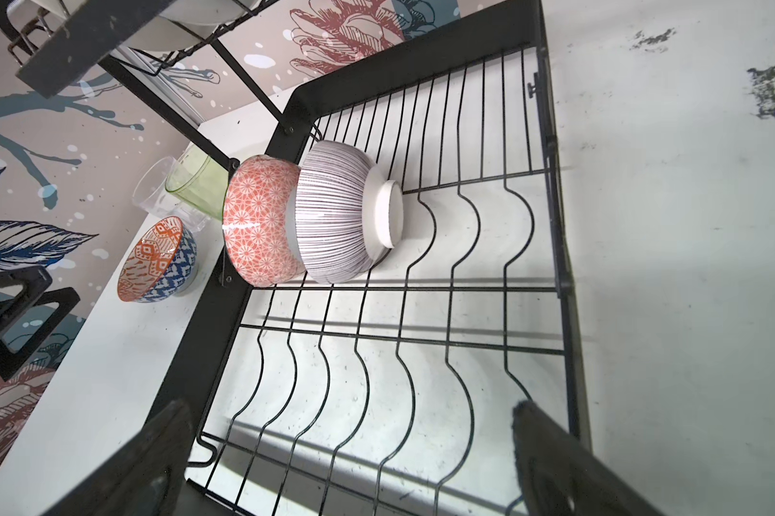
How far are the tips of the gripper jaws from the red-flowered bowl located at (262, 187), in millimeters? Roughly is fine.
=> About 200 mm.
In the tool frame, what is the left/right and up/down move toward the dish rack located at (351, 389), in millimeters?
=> Right: 2 mm, down: 128 mm.
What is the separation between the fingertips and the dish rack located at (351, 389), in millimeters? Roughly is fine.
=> About 169 mm.
